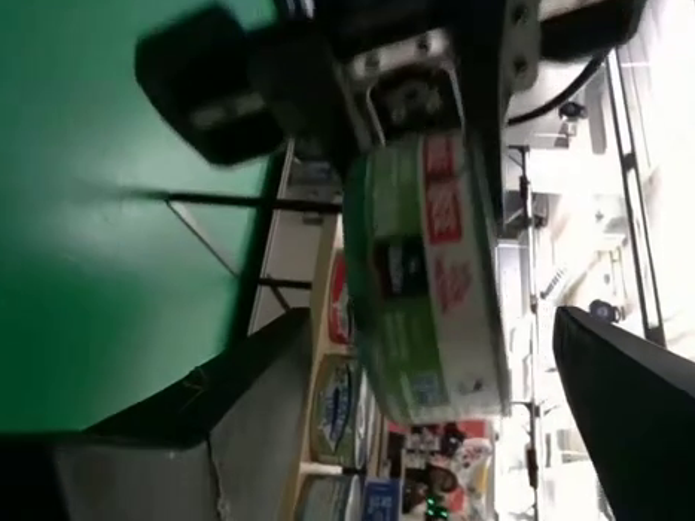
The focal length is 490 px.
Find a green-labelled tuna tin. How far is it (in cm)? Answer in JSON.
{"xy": [340, 432], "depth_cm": 33.8}
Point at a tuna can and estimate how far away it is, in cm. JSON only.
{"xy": [417, 207], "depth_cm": 12.1}
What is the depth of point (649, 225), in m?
3.23
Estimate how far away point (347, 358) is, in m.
0.37
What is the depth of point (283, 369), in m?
0.08
